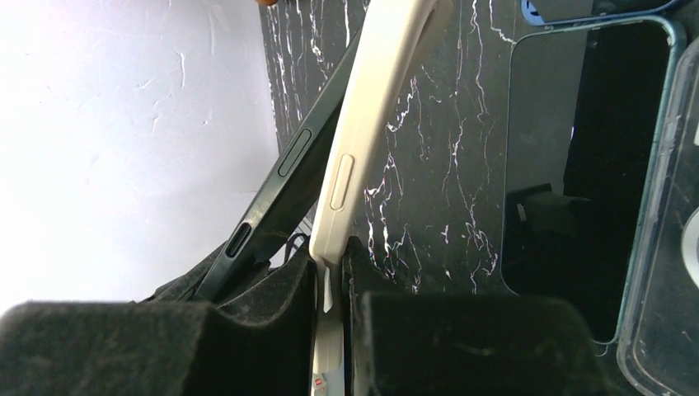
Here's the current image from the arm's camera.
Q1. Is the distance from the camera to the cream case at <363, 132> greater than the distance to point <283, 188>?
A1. Nope

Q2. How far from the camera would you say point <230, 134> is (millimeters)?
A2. 690

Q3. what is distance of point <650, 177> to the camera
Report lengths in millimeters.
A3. 142

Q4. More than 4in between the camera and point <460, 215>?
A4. Yep

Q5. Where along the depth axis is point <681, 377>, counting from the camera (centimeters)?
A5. 15.1

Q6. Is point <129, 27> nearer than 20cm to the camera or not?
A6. Nope

